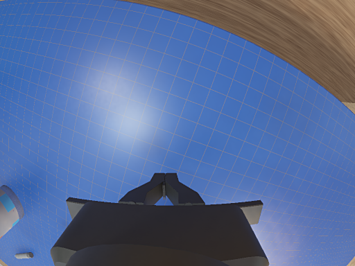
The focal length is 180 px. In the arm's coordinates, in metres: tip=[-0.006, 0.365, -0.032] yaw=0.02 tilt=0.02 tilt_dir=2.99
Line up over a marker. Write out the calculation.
Marker: at (24, 255)
Going straight down, the gripper lands at: (166, 172)
Gap right in the picture ≈ -0.325 m
Gap up in the picture ≈ -0.230 m
Picture right, in the arm's axes = (cos(yaw), sin(yaw)) = (cos(0.02), sin(0.02)) = (1.000, 0.020)
Picture up, in the arm's axes = (-sin(yaw), cos(yaw)) = (-0.020, 1.000)
Move = gap right · picture right + gap up · picture up = -0.325 · (1.000, 0.020) + (-0.230) · (-0.020, 1.000) = (-0.320, -0.237) m
Goal = tip + move = (-0.006, 0.365) + (-0.320, -0.237) = (-0.326, 0.128) m
Distance to move = √((-0.320)² + (-0.237)²) = 0.398 m
Already lined up (within 0.02 m)? 0.398 ≥ 0.02, so no
